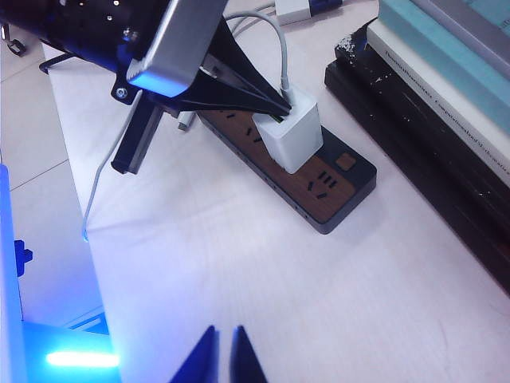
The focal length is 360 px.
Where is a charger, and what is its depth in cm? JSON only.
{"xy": [292, 137], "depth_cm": 28.4}
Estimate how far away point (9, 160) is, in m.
1.600
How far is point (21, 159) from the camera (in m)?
1.586
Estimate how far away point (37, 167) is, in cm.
154.6
